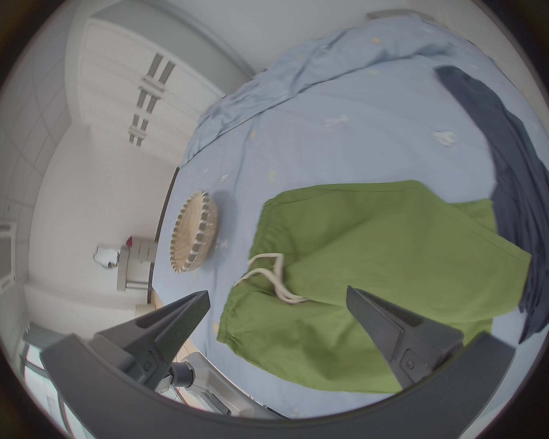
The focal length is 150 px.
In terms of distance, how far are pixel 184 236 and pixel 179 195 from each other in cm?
45.7

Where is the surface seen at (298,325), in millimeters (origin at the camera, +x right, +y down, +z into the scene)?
(40, 168, 204)

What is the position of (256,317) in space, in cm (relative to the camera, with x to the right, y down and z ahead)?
(-2.7, 14.7, 19.7)

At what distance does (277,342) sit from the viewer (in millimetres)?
212

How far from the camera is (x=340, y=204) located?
226 mm

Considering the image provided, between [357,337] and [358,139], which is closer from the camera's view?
[357,337]

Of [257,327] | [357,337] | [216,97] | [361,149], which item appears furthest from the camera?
[216,97]

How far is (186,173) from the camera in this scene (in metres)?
0.888

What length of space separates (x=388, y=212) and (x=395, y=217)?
0.012 metres

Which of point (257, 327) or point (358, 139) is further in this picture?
point (358, 139)

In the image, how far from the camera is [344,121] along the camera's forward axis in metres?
0.271

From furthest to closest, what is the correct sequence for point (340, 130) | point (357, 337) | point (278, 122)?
point (278, 122) > point (340, 130) > point (357, 337)

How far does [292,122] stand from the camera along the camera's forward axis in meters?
0.374

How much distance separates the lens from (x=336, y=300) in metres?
0.157

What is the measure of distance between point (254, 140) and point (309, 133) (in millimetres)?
211

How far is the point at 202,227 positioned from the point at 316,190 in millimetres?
278

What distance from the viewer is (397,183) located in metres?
0.175

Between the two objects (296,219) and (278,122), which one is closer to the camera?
(296,219)

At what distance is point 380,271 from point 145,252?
3.606 metres

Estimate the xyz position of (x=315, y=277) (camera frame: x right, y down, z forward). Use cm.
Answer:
(5.6, 7.7, 18.6)

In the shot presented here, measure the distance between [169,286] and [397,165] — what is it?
912mm

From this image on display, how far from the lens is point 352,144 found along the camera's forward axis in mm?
249

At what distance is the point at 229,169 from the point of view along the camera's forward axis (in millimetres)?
502
